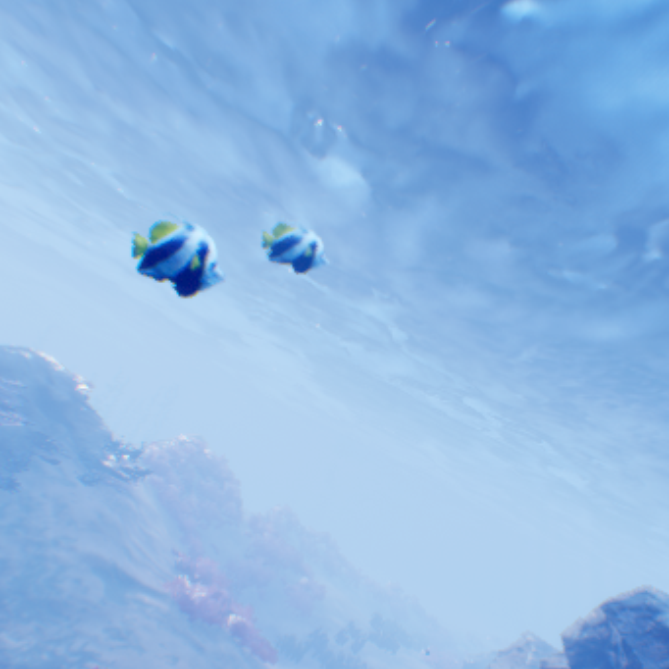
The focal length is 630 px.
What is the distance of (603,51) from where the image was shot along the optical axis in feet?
34.6

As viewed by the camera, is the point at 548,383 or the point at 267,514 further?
the point at 267,514

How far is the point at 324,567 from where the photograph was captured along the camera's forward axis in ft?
106

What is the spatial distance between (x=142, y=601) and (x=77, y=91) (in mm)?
16247

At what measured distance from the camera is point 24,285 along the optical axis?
265ft

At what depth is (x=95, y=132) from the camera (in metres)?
25.0

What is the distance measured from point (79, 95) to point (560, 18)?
17.0 m

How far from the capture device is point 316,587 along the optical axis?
2545cm

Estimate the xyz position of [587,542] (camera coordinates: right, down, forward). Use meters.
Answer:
(28.24, 23.14, 64.16)

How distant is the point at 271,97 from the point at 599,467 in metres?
26.8

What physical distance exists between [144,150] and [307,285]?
27.2 feet

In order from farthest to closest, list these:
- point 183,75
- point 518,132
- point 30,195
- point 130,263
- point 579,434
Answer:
1. point 130,263
2. point 30,195
3. point 579,434
4. point 183,75
5. point 518,132

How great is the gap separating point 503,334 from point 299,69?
11850 mm

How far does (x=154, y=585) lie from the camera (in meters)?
15.2

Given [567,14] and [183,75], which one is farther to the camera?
[183,75]

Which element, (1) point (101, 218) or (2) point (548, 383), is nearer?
(2) point (548, 383)

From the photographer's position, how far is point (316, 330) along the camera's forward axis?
35558 mm

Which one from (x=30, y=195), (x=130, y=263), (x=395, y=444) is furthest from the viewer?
(x=395, y=444)

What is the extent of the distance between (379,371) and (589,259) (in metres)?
22.2

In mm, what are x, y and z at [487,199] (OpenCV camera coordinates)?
(3866, -3229, 15893)

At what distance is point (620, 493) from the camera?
120 feet

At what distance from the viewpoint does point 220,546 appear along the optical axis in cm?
2371

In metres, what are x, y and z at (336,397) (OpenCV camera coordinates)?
(0.39, 5.51, 52.57)
